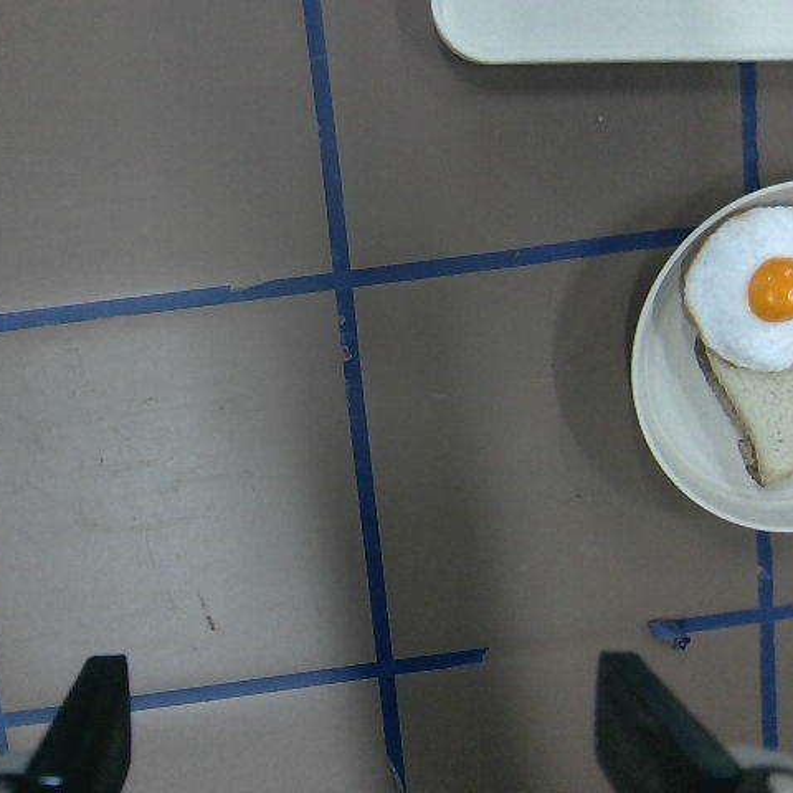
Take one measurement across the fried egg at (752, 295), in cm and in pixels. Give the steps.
Physical size ≈ 8.8 cm
Opposite edges: (752, 208), (752, 369)
Size in pixels = 369 − 208 = 161 px
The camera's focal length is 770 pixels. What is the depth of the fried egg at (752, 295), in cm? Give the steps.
Distance = focal length × physical size / size in pixels = 770 × 8.8 / 161 = 42.1 cm
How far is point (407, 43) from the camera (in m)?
0.422
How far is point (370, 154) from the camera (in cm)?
43.0
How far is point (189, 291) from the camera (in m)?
0.436
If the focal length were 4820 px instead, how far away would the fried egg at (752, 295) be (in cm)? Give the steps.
Distance = focal length × physical size / size in pixels = 4820 × 8.8 / 161 = 263.5 cm
